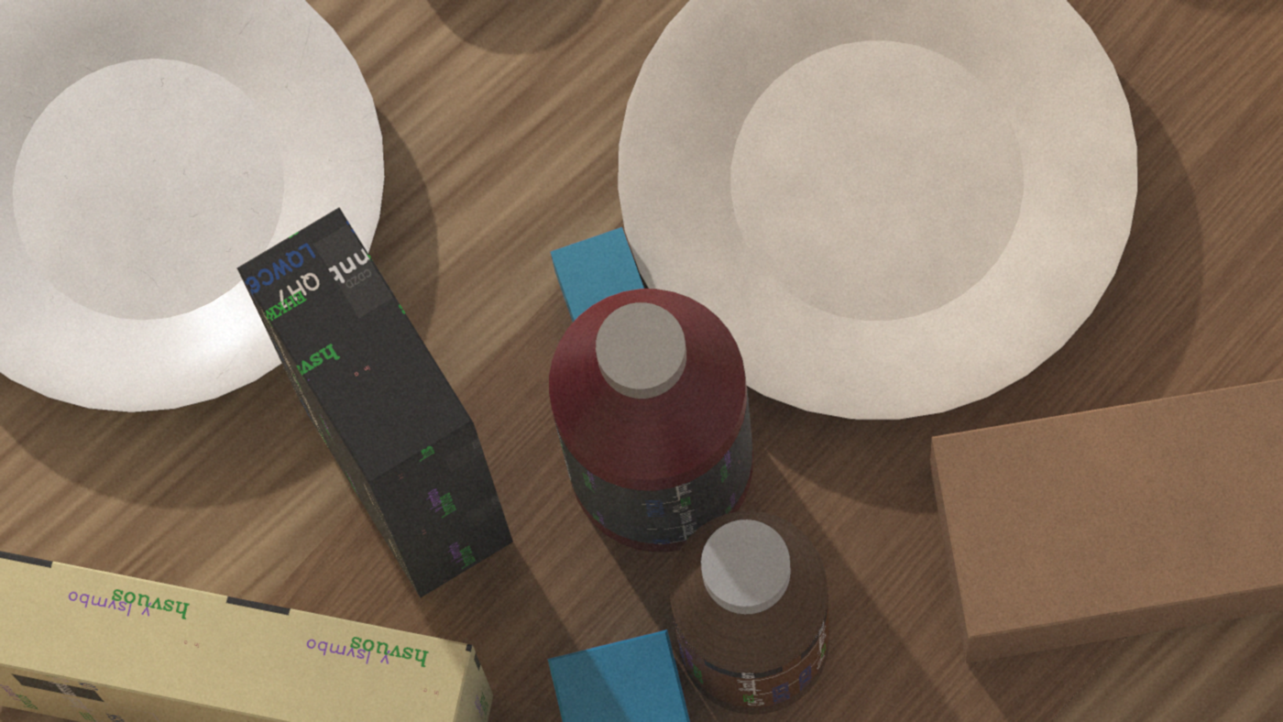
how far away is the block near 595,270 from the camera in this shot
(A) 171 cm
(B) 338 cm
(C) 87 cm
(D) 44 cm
(A)
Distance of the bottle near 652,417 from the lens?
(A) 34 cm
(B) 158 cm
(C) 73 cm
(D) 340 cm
(B)
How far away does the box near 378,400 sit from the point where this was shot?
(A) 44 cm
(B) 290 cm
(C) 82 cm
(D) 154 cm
(D)
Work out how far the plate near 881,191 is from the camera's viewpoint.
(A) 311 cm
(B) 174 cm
(B)
